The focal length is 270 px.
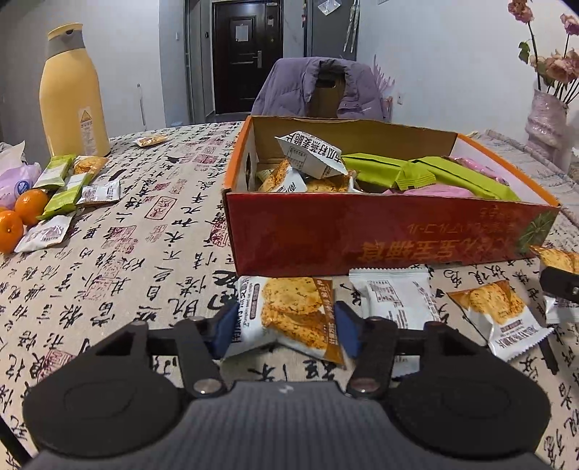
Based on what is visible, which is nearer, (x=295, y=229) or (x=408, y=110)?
(x=295, y=229)

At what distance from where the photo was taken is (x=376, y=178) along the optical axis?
267 mm

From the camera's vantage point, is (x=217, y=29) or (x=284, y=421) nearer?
(x=284, y=421)

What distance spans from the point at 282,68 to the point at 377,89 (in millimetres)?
431

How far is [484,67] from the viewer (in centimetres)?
74.2

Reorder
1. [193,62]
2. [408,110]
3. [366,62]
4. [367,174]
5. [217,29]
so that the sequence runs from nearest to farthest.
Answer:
[367,174], [408,110], [366,62], [193,62], [217,29]

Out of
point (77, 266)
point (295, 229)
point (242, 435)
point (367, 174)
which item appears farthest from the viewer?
point (367, 174)

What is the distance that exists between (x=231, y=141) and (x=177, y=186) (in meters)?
0.196

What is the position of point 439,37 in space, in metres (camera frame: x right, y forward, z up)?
(0.831, 0.981, 1.114)

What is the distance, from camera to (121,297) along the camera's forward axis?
170mm

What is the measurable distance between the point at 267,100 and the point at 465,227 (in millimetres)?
1075

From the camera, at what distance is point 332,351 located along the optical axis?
0.431 feet

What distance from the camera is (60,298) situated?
0.529ft

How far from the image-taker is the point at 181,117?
274.3 cm

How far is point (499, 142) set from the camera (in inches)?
23.58

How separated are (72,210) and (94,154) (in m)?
0.232

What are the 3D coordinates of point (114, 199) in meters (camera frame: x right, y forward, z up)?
(-0.214, 0.283, 0.052)

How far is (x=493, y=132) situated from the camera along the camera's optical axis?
651 mm

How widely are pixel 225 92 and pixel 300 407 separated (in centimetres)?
476.7

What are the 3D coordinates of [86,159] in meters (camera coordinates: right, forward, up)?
(-0.351, 0.359, 0.143)

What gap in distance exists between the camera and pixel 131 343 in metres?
0.081

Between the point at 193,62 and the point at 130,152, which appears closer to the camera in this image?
the point at 130,152

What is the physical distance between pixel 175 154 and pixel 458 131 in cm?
126.9
